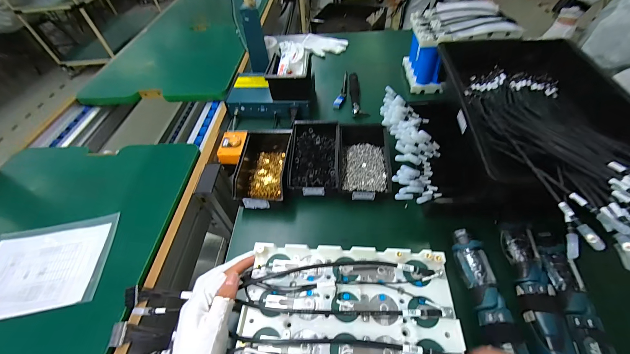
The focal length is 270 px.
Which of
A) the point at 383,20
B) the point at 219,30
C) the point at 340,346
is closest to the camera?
the point at 340,346

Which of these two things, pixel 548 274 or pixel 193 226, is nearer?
pixel 548 274

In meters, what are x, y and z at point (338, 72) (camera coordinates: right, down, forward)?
(0.083, -0.363, 0.929)

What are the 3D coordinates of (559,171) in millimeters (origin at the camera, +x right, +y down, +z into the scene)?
(344, -8, 376)

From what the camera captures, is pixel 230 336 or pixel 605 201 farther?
pixel 605 201

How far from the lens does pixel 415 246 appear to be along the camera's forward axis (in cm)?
52.0

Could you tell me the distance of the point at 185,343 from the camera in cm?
27.8

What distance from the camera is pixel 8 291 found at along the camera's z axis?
44.8cm

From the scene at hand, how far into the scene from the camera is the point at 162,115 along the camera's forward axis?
1855 millimetres

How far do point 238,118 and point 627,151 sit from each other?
2.485ft

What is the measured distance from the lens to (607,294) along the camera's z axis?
492mm

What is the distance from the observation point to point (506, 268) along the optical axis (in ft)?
1.447

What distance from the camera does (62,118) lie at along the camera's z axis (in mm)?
790

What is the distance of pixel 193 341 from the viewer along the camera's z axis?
27.4cm

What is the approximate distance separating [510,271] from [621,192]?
18.7 cm

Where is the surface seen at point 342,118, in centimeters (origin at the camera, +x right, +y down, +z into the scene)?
(7.5, -15.9, 72.8)

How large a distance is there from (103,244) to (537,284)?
28.50 inches

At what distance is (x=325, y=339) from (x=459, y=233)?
31.2 centimetres

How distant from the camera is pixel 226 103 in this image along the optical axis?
0.719 meters

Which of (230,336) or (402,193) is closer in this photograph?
(230,336)

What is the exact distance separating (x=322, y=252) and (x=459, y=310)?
0.275m

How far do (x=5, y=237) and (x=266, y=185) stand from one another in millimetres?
491

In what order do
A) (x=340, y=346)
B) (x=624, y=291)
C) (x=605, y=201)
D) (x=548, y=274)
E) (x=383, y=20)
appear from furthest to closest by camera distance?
(x=383, y=20)
(x=624, y=291)
(x=548, y=274)
(x=605, y=201)
(x=340, y=346)
